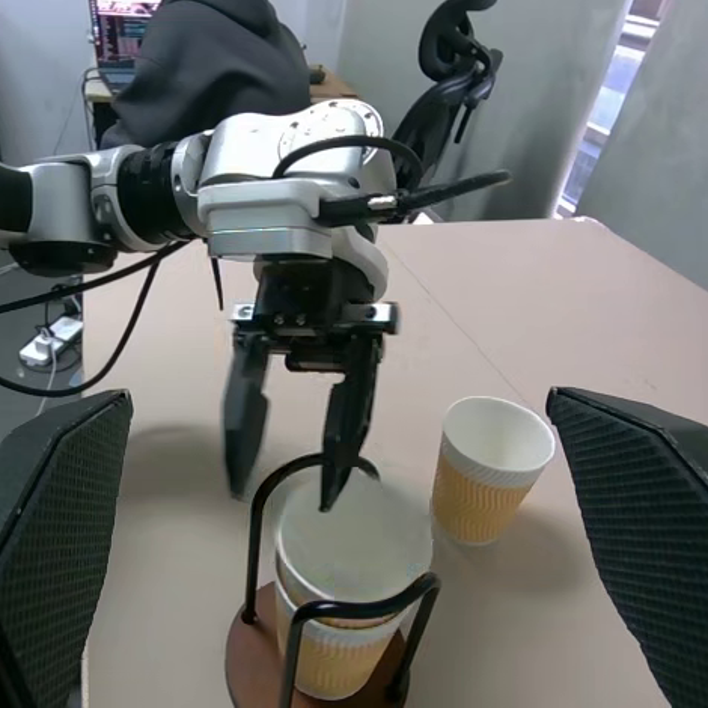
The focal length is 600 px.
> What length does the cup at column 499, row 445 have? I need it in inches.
3.9 inches
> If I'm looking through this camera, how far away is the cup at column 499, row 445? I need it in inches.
15.7 inches
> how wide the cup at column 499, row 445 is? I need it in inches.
2.4 inches
